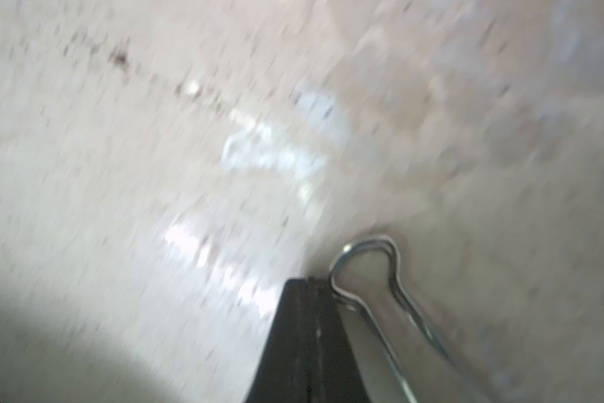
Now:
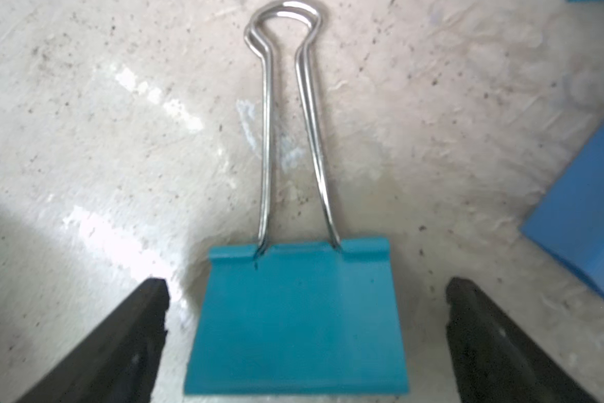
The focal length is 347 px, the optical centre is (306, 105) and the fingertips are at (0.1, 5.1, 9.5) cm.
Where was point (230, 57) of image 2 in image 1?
[427, 265]
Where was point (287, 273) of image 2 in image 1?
out of view
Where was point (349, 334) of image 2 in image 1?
out of view
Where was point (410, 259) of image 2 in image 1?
out of view
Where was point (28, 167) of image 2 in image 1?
[203, 363]
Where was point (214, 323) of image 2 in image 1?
out of view
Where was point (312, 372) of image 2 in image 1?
out of view
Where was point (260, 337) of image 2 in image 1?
out of view
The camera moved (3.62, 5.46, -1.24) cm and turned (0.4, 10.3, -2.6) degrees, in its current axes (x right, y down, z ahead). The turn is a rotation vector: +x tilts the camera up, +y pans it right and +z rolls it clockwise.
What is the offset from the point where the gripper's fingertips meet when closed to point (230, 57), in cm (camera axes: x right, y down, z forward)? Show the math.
Match in image 1: (427, 265)
Lens distortion: small
Corrected for the turn = (427, 265) rotated by (-0.4, -10.3, 2.6) degrees = (354, 265)
Disparity in y = 265 − 57 = 208 px
Pixels from centre = 265 − 105 = 160 px
Depth = (focal length × move down − pixels from centre × move ahead) / disparity = (347 × 5.46 − 160 × (-1.24)) / 208 = (1894.62 − (-198.4)) / 208 = 2093.02 / 208 = 10.1 cm
Right of the camera = (x − centre x) × depth / focal length = (230 − 306) × 10.1 / 347 = -2.2 cm
Down from the camera = (y − centre y) × depth / focal length = (57 − 105) × 10.1 / 347 = -1.4 cm
From the fingertips = (right, down, depth) − fingertips = (-2.2, -1.4, 10.1) − (0.1, 5.1, 9.5) = (-2.3, -6.5, 0.6) cm
Between the fingers? no
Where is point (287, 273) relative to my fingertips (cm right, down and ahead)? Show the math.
Match in image 1: out of view, so can't triangulate
Estimated depth ≈ 9.5 cm
Right of the camera ≈ -0.5 cm
Down from the camera ≈ 4.3 cm
From the fingertips = (right, down, depth) − fingertips = (-0.5, 4.3, 9.5) − (0.1, 5.1, 9.5) = (-0.6, -0.8, 0.0) cm
Between the fingers? yes
